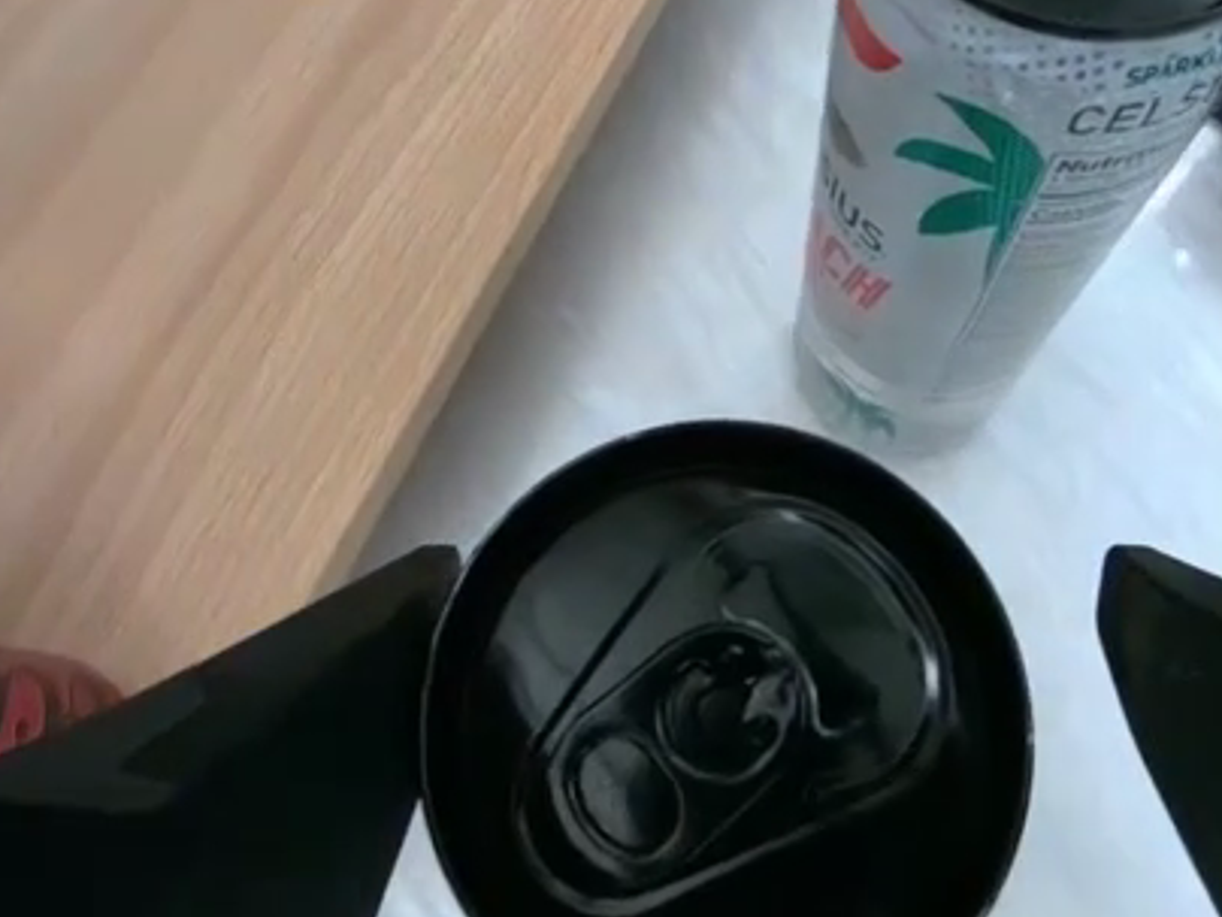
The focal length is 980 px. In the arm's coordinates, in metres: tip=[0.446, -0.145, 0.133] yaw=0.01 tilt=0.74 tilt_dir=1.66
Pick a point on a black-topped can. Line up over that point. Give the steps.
Black-topped can: pixel (721, 679)
Going straight down, the gripper lands at: (773, 584)
Offset right in the picture ≈ -0.005 m
Offset up in the picture ≈ -0.012 m
Picture right, in the arm's axes = (cos(yaw), sin(yaw)) = (cos(0.01), sin(0.01)) = (1.000, 0.010)
Picture up, in the arm's axes = (-sin(yaw), cos(yaw)) = (-0.010, 1.000)
Move = offset right · picture right + offset up · picture up = -0.005 · (1.000, 0.010) + (-0.012) · (-0.010, 1.000) = (-0.005, -0.012) m
Target = tip + move = (0.446, -0.145) + (-0.005, -0.012) = (0.441, -0.157) m
Distance to move = √((-0.005)² + (-0.012)²) = 0.013 m
Lined up before moving (within 0.02 m)? 0.013 < 0.02, so yes
